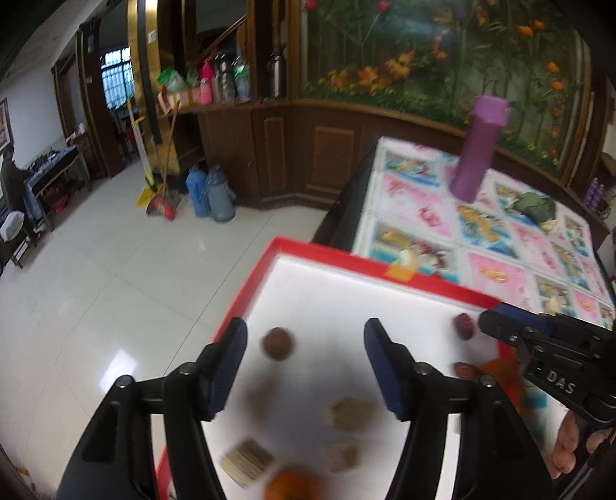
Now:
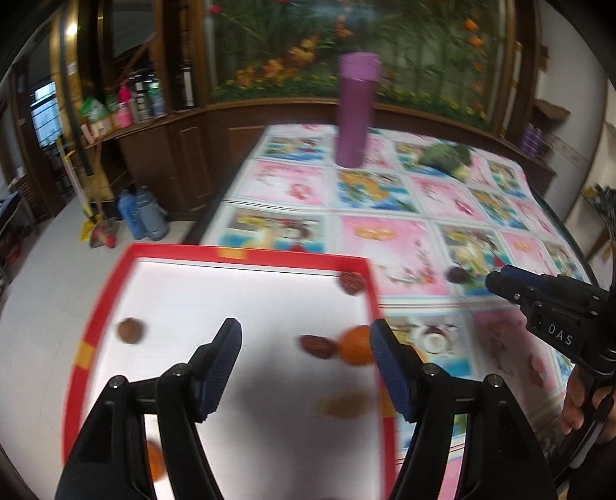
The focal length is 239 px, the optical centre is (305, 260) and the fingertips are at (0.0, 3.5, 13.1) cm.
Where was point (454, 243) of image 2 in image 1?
[544, 294]
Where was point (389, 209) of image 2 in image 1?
[500, 252]
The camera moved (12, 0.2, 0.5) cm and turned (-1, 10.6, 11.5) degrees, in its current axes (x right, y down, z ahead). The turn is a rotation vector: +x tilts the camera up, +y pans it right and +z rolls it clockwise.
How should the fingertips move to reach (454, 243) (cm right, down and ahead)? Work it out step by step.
Same point in image 1: (544, 294)
Lens distortion: too large to triangulate
Depth by eye ≈ 28.5 cm
Right of the camera ≈ 20.8 cm
Down from the camera ≈ -2.4 cm
Offset = (right, down, depth) - fingertips = (20.8, -2.4, 28.5) - (0.0, 3.5, 13.1) = (20.8, -5.9, 15.4) cm
Between the fingers? no
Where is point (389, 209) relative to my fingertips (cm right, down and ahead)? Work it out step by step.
Same point in image 1: (500, 252)
Lens distortion: too large to triangulate
Depth by eye ≈ 33.3 cm
Right of the camera ≈ 12.4 cm
Down from the camera ≈ -7.7 cm
Offset = (right, down, depth) - fingertips = (12.4, -7.7, 33.3) - (0.0, 3.5, 13.1) = (12.4, -11.2, 20.2) cm
Between the fingers? no
